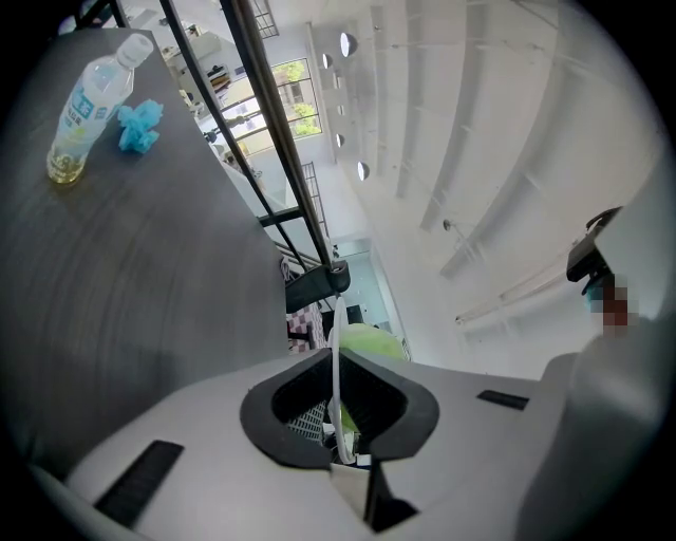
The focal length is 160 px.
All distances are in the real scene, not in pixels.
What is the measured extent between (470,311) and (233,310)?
3277 millimetres

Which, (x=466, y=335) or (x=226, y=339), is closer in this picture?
(x=226, y=339)

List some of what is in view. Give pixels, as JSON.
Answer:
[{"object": "cabbage", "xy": [370, 340]}]

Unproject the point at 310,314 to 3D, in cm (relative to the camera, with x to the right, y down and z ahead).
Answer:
(-19.8, 34.4, 119.1)

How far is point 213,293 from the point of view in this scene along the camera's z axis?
11.64 inches

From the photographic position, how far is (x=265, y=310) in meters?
0.52

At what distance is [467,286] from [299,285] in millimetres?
2940

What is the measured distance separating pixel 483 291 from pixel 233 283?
3101 millimetres

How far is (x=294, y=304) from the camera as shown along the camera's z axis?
990mm

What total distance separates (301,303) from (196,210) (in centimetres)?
82.5

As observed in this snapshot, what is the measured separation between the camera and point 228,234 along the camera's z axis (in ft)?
1.26

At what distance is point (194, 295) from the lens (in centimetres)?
24.2

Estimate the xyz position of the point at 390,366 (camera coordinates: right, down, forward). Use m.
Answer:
(0.031, 0.055, 0.080)

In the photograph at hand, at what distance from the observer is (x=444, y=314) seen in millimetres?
2934

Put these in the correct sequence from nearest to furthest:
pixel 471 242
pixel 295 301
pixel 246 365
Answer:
pixel 246 365, pixel 295 301, pixel 471 242

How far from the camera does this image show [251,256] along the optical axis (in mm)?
495

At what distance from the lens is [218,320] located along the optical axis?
11.34 inches

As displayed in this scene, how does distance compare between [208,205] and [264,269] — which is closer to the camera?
[208,205]
